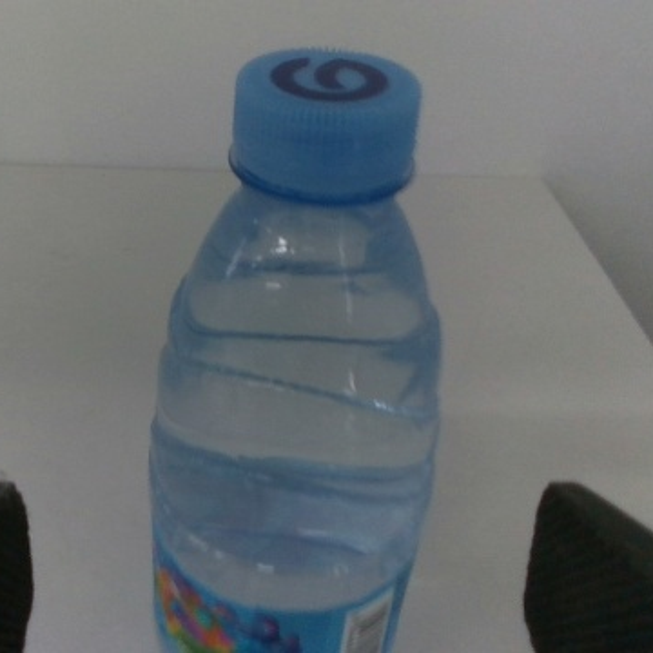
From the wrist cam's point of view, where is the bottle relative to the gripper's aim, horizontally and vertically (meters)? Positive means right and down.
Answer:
+0.011, +0.040
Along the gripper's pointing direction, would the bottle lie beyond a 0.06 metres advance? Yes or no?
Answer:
no
